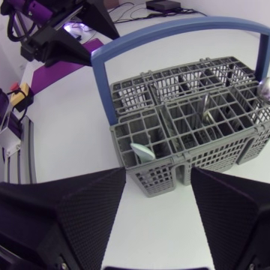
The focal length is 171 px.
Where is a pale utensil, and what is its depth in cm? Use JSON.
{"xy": [141, 152], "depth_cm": 15.9}
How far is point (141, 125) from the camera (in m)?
0.197
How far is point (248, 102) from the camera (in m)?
0.200
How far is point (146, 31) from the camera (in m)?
0.129
